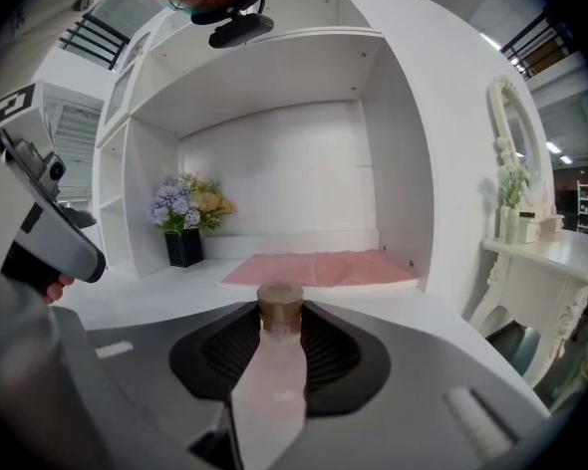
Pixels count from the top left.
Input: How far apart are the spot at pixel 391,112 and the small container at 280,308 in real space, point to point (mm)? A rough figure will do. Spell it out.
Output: Four hundred seven millimetres.
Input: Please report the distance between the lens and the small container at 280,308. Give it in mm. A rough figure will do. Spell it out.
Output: Ninety-six millimetres.
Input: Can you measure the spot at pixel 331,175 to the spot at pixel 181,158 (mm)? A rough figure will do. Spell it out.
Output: Five hundred sixty-four millimetres.
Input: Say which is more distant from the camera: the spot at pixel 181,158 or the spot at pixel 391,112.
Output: The spot at pixel 181,158.
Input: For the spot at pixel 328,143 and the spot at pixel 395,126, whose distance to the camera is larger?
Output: The spot at pixel 328,143.
